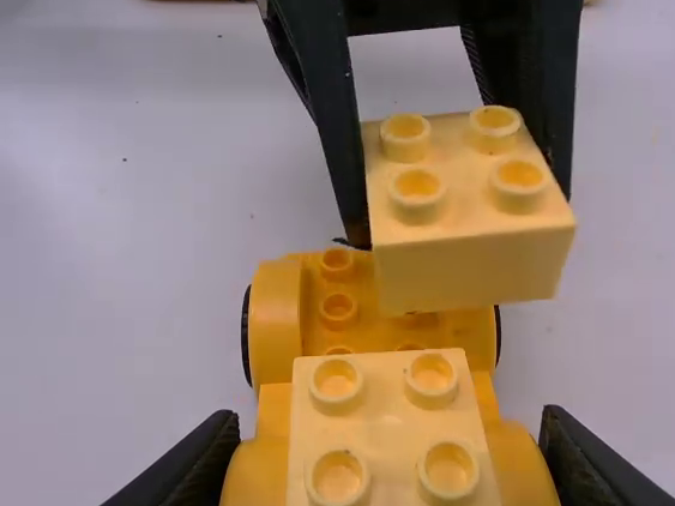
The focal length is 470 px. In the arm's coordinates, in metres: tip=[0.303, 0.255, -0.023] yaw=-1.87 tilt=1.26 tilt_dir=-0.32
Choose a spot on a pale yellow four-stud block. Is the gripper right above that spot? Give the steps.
Pale yellow four-stud block: pixel (387, 451)
Where the gripper would land: (388, 438)
Offset right in the image ≈ -0.001 m
Offset up in the image ≈ -0.013 m
Image right, in the arm's axes = (cos(yaw), sin(yaw)) = (cos(-1.87), sin(-1.87)) = (-0.295, -0.956)
Image up, in the arm's axes = (-sin(yaw), cos(yaw)) = (0.956, -0.295)
Move = offset right * image right + offset up * image up = -0.001 * (-0.295, -0.956) + (-0.013) * (0.956, -0.295) = (-0.012, 0.005) m
New position = tip + move = (0.303, 0.255) + (-0.012, 0.005) = (0.291, 0.260) m
Length of the move = sqrt((-0.012)^2 + 0.005^2) = 0.013 m
Lined up (within 0.02 m)? 0.013 < 0.02, so yes
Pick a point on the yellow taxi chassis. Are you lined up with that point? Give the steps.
Yellow taxi chassis: pixel (277, 320)
Where the gripper would land: (388, 438)
Offset right in the image ≈ -0.024 m
Offset up in the image ≈ 0.020 m
Image right, in the arm's axes = (cos(yaw), sin(yaw)) = (cos(-1.87), sin(-1.87)) = (-0.295, -0.956)
Image up, in the arm's axes = (-sin(yaw), cos(yaw)) = (0.956, -0.295)
Move = offset right * image right + offset up * image up = -0.024 * (-0.295, -0.956) + 0.020 * (0.956, -0.295) = (0.026, 0.017) m
New position = tip + move = (0.303, 0.255) + (0.026, 0.017) = (0.329, 0.272) m
Length of the move = sqrt(0.026^2 + 0.017^2) = 0.031 m
Lined up (within 0.02 m)? 0.031 >= 0.02, so no
